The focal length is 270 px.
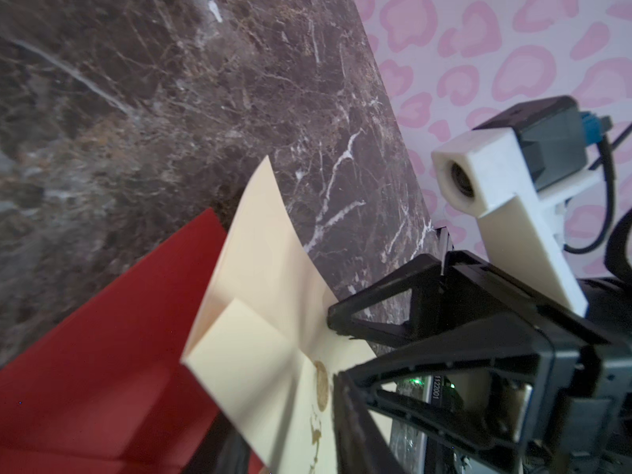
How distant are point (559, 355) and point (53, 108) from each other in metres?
0.20

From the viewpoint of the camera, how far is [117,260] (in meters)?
0.09

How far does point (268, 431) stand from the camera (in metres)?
0.10

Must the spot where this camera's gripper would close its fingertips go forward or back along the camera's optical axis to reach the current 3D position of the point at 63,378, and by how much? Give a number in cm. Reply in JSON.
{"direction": "back", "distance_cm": 2.4}

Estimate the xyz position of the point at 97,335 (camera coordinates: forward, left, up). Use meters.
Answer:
(0.080, 0.070, -0.030)

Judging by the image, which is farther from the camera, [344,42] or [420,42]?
[420,42]

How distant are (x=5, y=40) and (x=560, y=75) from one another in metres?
0.56

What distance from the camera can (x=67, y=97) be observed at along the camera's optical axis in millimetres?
84

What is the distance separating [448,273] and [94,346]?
0.18 m

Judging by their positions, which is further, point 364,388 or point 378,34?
point 378,34

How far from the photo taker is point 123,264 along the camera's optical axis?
0.292 ft

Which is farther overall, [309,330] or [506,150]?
[309,330]

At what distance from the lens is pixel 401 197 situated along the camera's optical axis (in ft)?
1.18

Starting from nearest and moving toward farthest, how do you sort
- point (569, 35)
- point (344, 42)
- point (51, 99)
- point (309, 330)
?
1. point (51, 99)
2. point (309, 330)
3. point (344, 42)
4. point (569, 35)

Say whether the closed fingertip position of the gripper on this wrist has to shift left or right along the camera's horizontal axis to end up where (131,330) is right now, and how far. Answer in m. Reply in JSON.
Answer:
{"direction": "left", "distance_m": 0.057}

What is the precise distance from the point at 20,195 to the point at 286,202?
0.12 metres

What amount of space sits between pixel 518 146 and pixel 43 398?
0.578 ft

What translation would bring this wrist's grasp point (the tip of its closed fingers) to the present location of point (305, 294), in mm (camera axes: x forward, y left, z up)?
(68, 0, 17)

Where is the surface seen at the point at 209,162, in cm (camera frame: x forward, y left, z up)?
(12.6, 5.2, 3.4)

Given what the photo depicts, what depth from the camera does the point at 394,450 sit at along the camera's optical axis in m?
0.22

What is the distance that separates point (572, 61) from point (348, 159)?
1.228 feet

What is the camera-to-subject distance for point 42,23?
0.267 feet

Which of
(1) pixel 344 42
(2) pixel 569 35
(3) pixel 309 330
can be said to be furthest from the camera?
(2) pixel 569 35

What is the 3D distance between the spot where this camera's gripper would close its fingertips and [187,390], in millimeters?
43

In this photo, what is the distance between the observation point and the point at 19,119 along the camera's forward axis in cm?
7.3

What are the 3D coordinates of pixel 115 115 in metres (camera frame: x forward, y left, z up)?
(0.095, 0.077, 0.044)

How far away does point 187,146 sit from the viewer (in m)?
0.12
